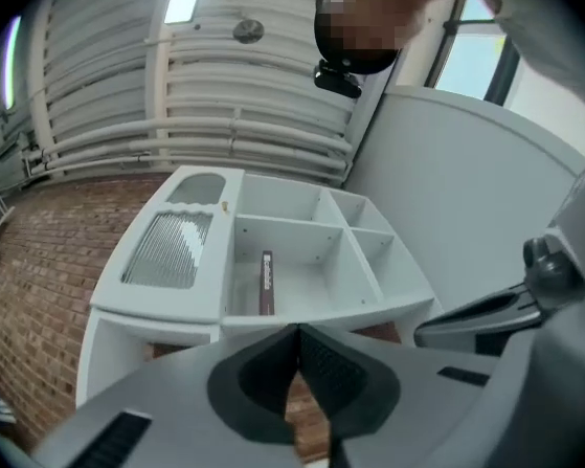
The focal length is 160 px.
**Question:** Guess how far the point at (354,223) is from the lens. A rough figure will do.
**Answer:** 89 centimeters or so.

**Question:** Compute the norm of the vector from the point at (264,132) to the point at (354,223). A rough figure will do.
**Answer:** About 90 centimeters, straight-line.

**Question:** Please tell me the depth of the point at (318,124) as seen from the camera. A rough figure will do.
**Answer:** Roughly 134 centimeters from the viewpoint.

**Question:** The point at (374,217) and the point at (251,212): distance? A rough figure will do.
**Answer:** Roughly 65 centimeters in a straight line.

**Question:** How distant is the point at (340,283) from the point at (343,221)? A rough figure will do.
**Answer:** Approximately 23 centimeters.

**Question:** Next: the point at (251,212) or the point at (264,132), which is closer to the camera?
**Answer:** The point at (251,212) is nearer.

